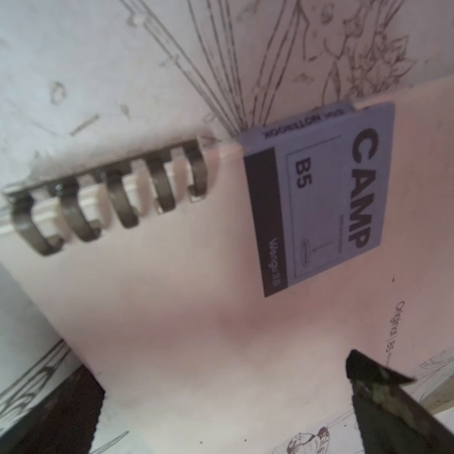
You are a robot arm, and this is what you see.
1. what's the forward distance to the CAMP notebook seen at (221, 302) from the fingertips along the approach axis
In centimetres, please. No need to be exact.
1
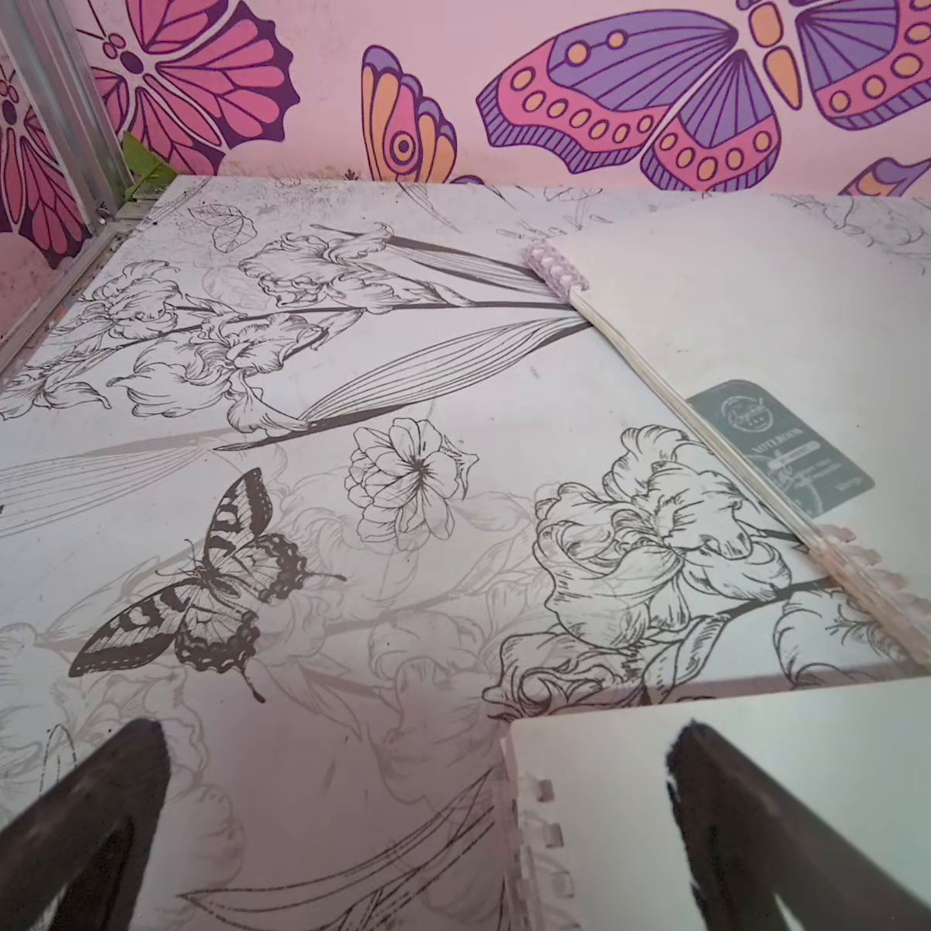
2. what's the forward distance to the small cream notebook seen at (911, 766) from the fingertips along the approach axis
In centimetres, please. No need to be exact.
3
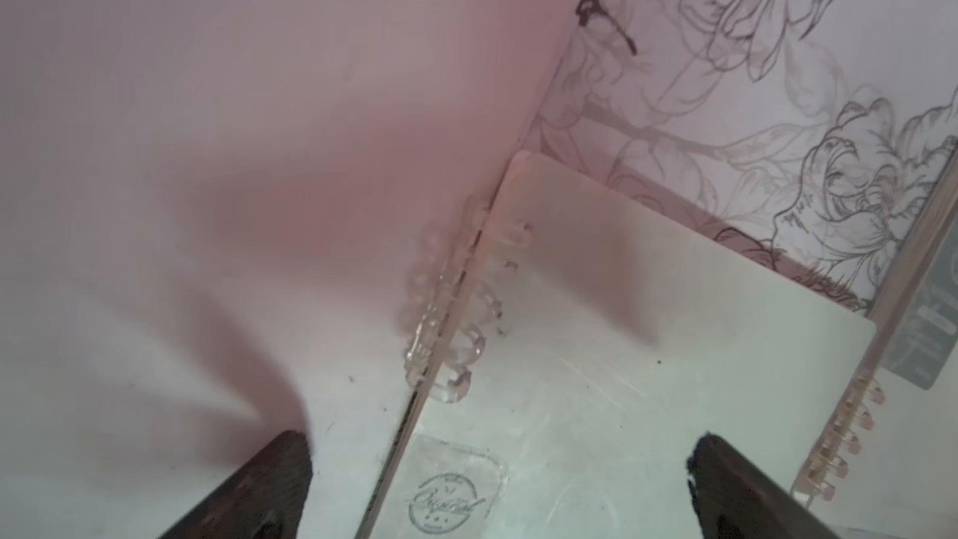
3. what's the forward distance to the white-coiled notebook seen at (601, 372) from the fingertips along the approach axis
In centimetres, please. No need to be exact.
3
